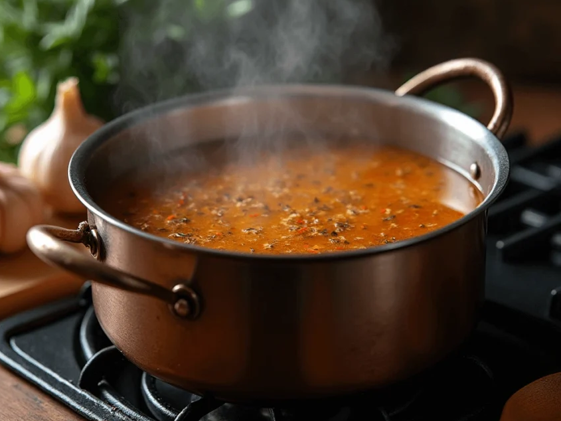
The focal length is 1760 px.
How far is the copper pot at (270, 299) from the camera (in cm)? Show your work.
Opposite edges: (27, 244), (508, 177)
Physical span ~ 18.9 cm
Span in pixels = sqrt((508 - 27)**2 + (244 - 177)**2) = 486 px
Distance = focal length * physical span / span in pixels = 1760 * 18.9 / 486 = 68.4 cm
